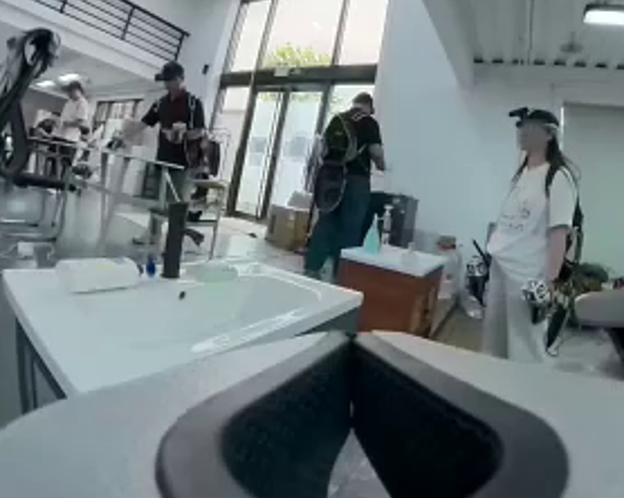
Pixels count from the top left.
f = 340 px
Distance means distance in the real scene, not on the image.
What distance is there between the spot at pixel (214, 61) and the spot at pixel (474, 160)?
Approx. 517cm

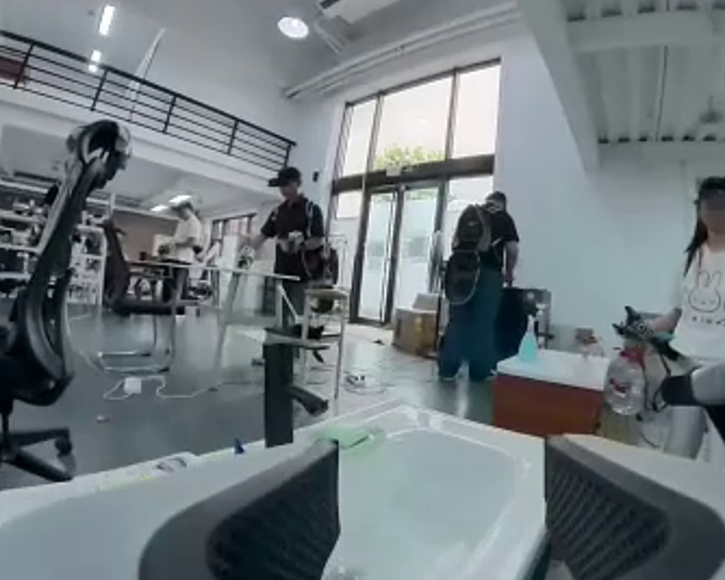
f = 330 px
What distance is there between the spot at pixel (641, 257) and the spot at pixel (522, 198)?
Approx. 162cm

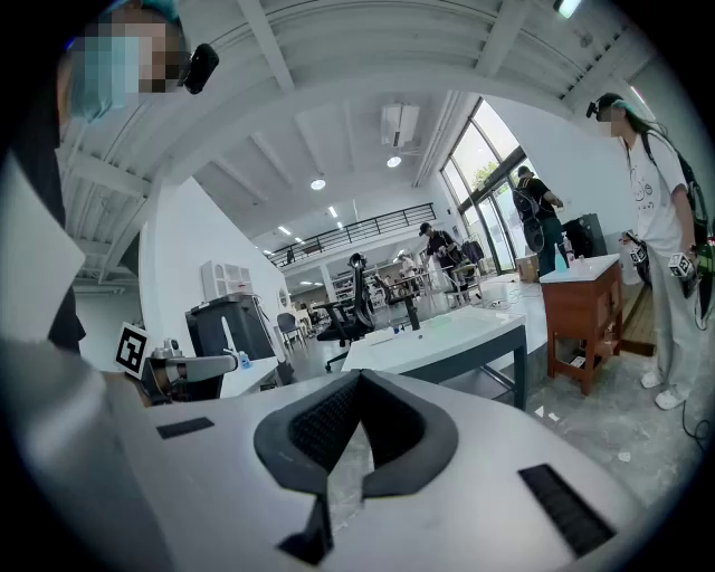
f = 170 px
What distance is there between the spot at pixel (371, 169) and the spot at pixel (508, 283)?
Approx. 638cm

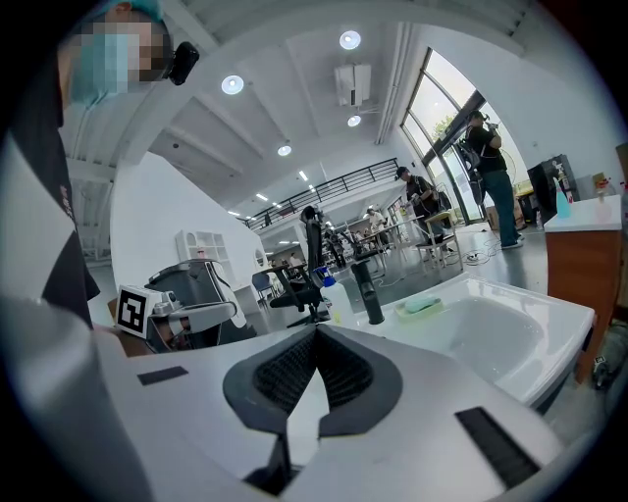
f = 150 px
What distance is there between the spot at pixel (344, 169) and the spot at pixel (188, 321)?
Approx. 710cm

